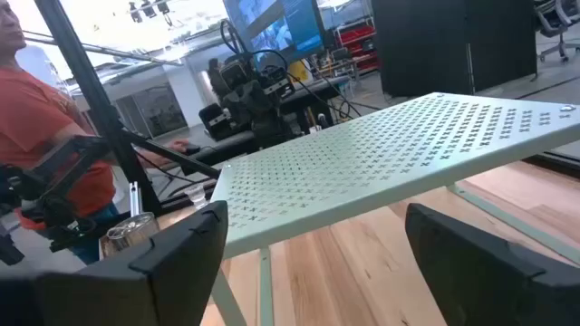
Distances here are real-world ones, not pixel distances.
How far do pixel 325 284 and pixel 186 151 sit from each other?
73.3 centimetres

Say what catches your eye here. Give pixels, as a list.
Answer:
- orange shirt (37, 118)

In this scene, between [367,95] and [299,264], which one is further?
[367,95]

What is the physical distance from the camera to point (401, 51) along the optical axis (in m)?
3.453

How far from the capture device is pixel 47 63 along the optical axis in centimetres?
300.1

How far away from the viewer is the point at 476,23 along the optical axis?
288.2 cm

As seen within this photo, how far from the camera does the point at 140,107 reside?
13.187ft

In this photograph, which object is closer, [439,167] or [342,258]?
[439,167]

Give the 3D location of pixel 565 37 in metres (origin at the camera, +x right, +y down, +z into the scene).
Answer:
(3.118, -1.440, 3.315)

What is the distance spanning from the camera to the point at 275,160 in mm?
343

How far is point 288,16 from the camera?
3.276ft

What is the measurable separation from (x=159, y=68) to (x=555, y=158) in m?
4.319

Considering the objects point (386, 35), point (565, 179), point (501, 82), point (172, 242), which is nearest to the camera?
point (172, 242)

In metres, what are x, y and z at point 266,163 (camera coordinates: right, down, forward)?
(-0.028, -0.001, 0.346)

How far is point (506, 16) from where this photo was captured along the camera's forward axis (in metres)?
2.902

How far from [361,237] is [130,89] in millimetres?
4341

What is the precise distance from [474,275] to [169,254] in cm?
7.4

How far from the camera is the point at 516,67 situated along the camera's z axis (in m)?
3.070
